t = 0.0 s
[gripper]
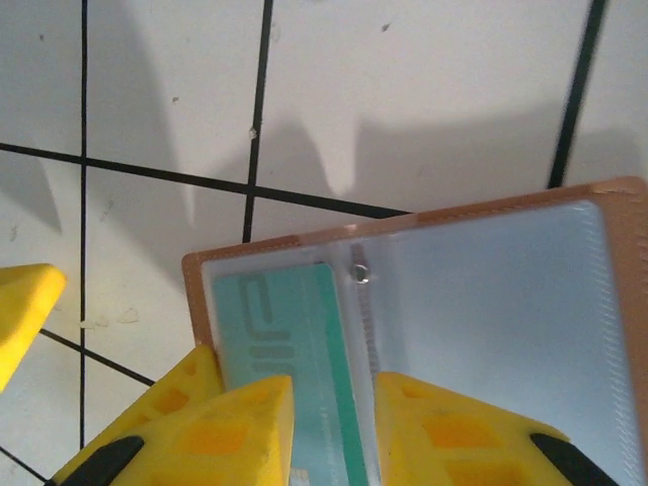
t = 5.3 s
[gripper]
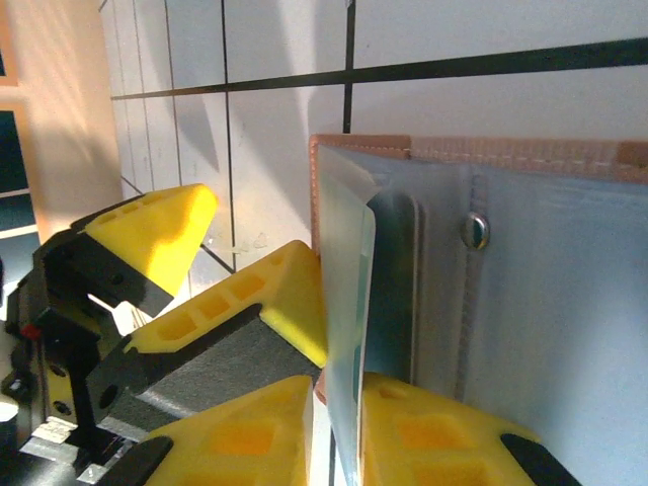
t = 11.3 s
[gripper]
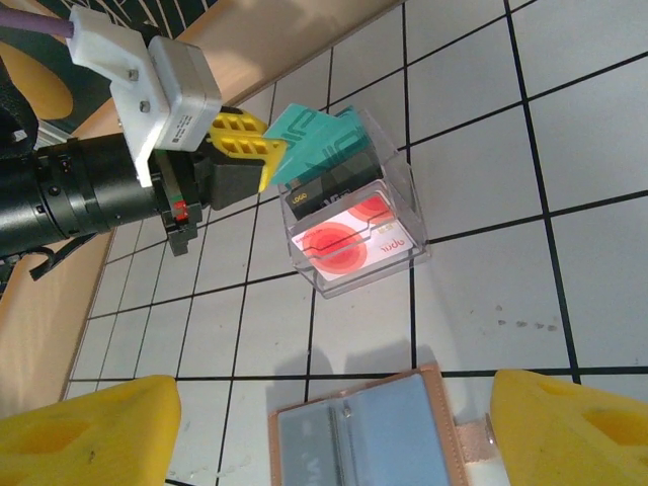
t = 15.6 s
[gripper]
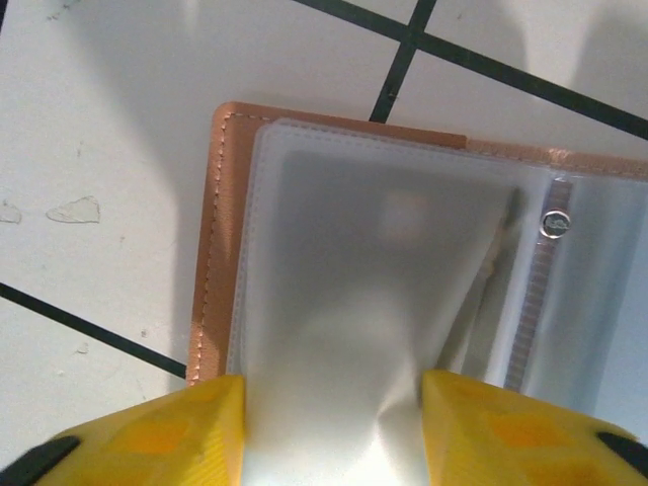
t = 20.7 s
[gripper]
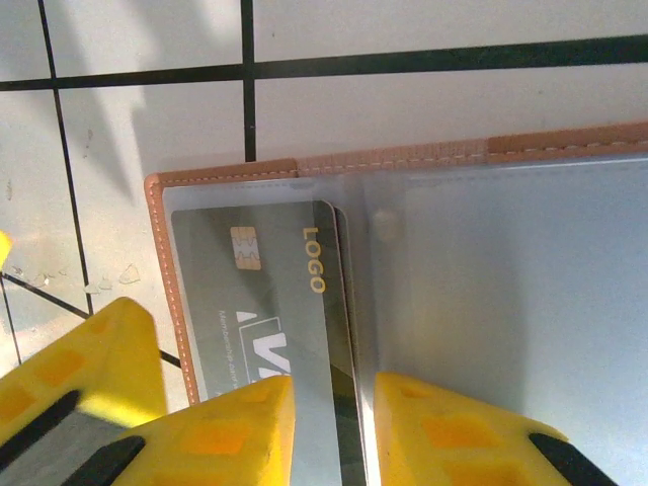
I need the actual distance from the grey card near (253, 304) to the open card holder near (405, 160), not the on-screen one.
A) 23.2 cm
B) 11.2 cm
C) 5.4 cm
C
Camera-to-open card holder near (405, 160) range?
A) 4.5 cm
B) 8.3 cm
B
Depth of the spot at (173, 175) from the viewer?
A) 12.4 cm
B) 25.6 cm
A
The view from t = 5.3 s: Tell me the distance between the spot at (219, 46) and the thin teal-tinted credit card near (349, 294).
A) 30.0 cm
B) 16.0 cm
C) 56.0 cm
B
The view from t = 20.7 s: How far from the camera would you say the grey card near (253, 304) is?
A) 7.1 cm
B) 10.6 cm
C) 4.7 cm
B
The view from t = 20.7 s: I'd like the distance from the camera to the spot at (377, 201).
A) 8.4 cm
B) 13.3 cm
A
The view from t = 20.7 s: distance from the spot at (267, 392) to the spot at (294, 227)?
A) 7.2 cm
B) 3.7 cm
B
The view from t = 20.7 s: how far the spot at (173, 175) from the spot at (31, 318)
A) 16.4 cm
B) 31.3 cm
A
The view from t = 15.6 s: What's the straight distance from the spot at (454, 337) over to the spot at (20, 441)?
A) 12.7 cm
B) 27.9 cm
A
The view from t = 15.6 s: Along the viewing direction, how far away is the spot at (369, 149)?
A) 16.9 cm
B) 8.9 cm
B
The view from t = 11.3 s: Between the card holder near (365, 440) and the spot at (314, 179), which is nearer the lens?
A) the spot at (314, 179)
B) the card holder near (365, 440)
B
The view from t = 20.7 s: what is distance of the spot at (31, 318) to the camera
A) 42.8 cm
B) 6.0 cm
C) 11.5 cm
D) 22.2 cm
D
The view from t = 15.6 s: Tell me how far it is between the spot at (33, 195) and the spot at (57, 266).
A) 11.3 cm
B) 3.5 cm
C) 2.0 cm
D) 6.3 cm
C
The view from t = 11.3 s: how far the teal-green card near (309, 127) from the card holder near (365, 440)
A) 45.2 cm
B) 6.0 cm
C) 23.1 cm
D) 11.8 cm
C
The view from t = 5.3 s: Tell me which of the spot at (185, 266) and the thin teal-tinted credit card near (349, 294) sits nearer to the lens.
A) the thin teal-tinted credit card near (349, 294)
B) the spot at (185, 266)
A
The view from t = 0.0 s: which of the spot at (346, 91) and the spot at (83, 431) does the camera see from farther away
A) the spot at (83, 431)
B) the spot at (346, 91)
A
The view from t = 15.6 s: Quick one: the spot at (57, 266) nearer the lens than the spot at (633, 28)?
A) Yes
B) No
B
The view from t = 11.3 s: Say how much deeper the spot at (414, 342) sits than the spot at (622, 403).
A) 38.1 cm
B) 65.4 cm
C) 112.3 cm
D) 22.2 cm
D
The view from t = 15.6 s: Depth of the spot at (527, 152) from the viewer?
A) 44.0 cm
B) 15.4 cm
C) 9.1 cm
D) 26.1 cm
C
